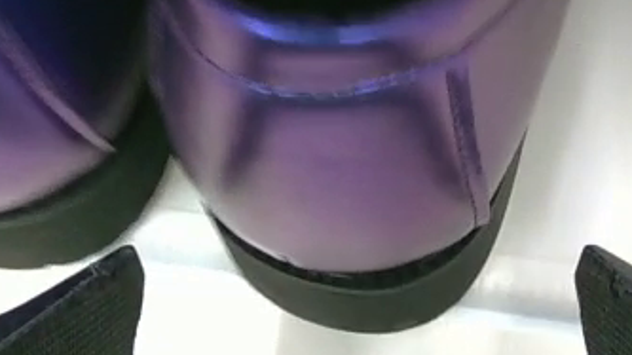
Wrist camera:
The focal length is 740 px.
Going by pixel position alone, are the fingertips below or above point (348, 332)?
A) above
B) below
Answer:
A
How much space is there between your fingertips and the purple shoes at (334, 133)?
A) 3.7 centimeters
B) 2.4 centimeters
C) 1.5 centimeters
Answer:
A
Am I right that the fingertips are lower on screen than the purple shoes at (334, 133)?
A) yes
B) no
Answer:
A
